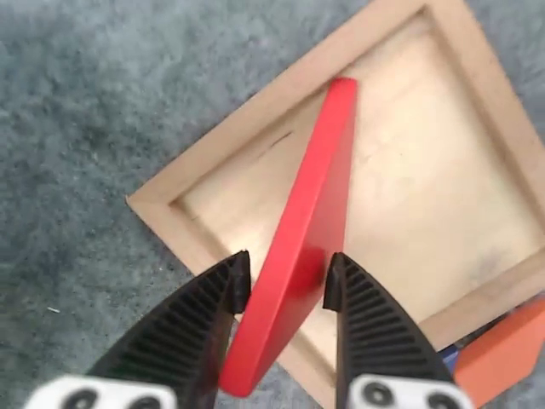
**Question:** how far away is the spot at pixel (393, 172) from the camera in this shot
**Answer:** 14.1 cm

**Question:** From the viewpoint of this shot, is the spot at pixel (174, 323) under 6 cm away? Answer yes or no.
**Answer:** no

**Question:** At what distance from the camera does the spot at pixel (401, 324) appear?
**Answer:** 9.3 cm

**Question:** Find the distance between the spot at pixel (374, 222) and the camera.
**Answer:** 14.7 cm

**Question:** Estimate the camera's range to the spot at pixel (339, 55).
**Answer:** 12.5 cm

**Question:** The spot at pixel (149, 315) is how far from the spot at pixel (401, 324)?
**Answer:** 6.1 cm

**Question:** Along the viewing direction, how far away is the spot at pixel (149, 315)?
**Answer:** 9.3 cm

**Question:** What's the z-distance of the spot at pixel (197, 160) from the camera?
**Answer:** 13.4 cm

